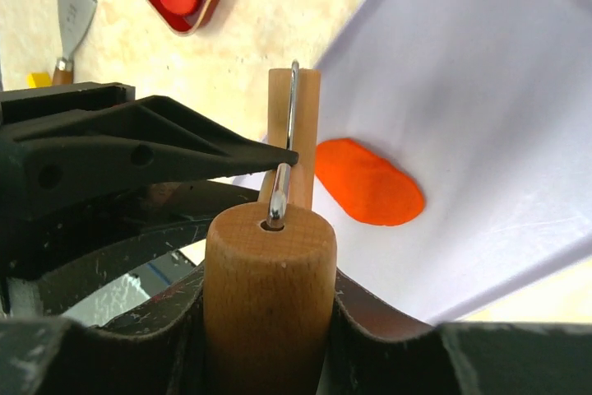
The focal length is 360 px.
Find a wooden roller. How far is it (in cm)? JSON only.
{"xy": [270, 273], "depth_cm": 7.6}
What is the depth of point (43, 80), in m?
0.54
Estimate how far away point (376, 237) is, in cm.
30.5
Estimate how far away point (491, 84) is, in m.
0.23
